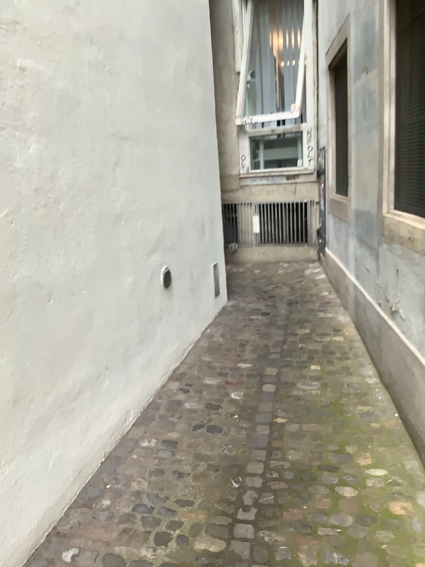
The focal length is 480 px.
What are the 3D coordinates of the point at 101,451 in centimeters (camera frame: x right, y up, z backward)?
(-57, -91, -247)

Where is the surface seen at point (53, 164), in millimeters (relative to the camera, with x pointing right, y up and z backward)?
(-693, 495, -2080)

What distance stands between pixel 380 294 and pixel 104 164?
6.00 feet

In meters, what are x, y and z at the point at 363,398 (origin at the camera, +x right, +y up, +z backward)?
(0.90, -0.72, -2.84)

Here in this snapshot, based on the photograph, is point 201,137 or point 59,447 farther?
point 201,137

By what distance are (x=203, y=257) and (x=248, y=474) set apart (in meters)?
2.14

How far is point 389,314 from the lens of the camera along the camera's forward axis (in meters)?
2.78

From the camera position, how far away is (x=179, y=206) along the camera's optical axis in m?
3.54

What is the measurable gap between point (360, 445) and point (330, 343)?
1228 millimetres

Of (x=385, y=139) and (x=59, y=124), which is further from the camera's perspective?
(x=385, y=139)

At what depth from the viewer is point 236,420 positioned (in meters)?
2.73

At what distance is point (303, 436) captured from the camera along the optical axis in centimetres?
255

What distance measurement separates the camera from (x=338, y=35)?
161 inches

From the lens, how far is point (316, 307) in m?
4.36

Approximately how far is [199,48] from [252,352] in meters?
2.57

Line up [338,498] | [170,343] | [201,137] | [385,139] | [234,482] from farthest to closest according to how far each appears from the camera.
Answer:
[201,137]
[170,343]
[385,139]
[234,482]
[338,498]

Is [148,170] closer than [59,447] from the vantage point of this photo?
No

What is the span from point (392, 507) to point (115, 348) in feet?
5.06

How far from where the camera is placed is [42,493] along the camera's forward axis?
200cm

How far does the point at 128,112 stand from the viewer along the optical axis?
2754 millimetres

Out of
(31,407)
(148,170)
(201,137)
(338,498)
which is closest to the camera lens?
(31,407)

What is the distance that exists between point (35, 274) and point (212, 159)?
9.01ft

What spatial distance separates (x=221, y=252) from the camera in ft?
15.4
